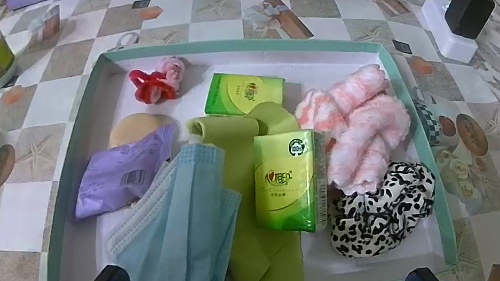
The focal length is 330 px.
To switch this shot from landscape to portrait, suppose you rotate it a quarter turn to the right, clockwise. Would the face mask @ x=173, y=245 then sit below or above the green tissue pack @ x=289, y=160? above
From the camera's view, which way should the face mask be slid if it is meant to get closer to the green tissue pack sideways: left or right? right
